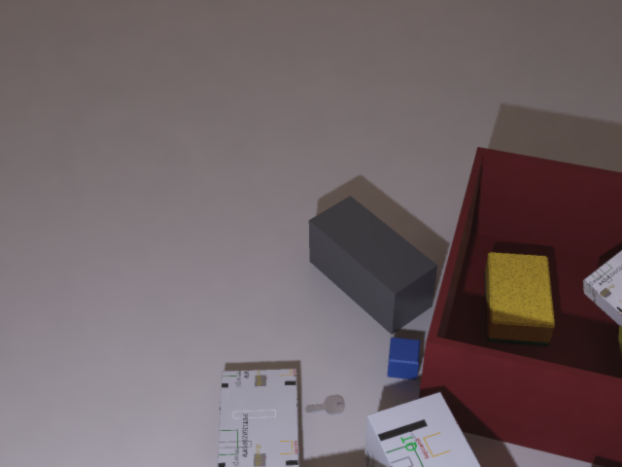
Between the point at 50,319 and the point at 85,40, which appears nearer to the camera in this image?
the point at 50,319

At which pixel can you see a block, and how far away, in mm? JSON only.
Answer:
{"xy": [372, 264], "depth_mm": 892}

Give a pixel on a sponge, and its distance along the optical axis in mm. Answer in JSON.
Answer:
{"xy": [518, 300], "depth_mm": 894}

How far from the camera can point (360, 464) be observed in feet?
2.657

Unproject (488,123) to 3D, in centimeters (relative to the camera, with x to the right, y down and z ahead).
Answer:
(22.5, -14.0, 114.2)

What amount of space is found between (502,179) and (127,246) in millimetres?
414

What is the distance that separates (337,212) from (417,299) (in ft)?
0.408

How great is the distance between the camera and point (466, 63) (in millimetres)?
1232

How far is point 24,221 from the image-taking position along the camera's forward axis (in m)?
1.031

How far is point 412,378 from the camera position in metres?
0.870

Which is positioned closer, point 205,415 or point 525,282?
point 205,415

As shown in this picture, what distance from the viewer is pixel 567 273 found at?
96.1 centimetres

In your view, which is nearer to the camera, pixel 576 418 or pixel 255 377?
pixel 576 418

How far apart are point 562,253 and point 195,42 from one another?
1.974 ft

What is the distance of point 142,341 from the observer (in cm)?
90.9

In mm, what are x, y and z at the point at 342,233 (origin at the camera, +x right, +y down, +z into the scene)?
(32, -1, 922)

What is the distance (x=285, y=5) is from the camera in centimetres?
134.0

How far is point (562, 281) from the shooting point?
3.127 feet

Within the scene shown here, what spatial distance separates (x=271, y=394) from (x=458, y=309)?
0.730 ft
